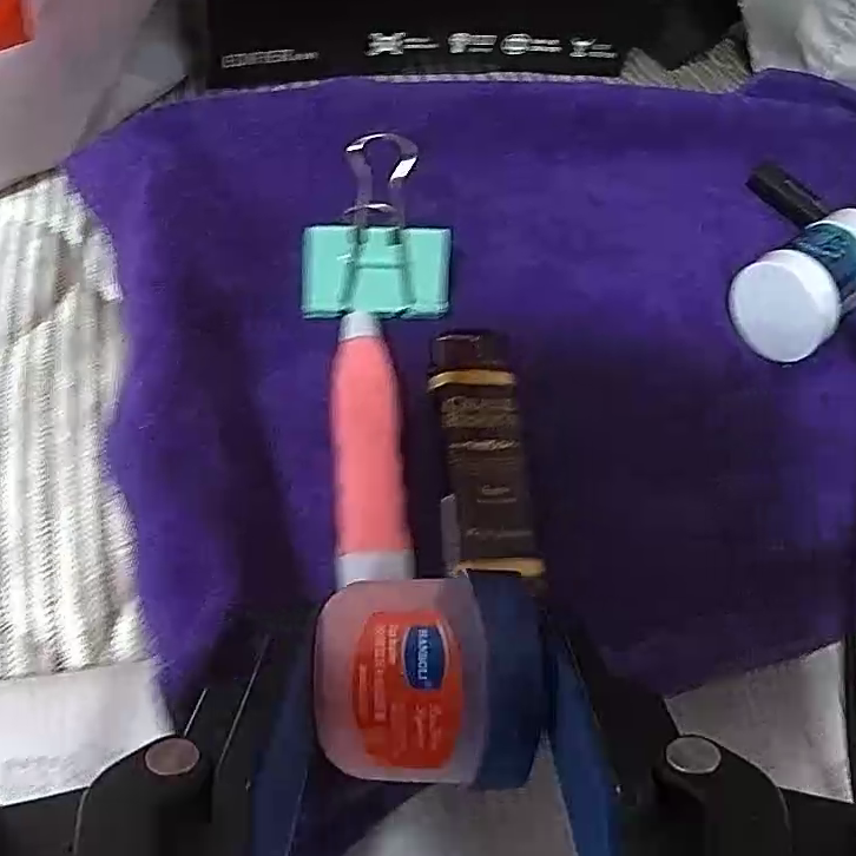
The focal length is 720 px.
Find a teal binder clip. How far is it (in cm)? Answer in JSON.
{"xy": [377, 271], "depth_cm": 21.0}
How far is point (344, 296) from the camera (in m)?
0.210
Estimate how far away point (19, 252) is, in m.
0.223
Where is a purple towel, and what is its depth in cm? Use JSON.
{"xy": [619, 324], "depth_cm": 22.9}
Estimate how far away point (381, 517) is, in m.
0.169
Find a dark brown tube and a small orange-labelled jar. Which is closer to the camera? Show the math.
Dark brown tube: at (486, 466), depth ≈ 18.2 cm
Small orange-labelled jar: at (401, 696), depth ≈ 10.2 cm
Compare the depths: 10.2 < 18.2
Closer: small orange-labelled jar
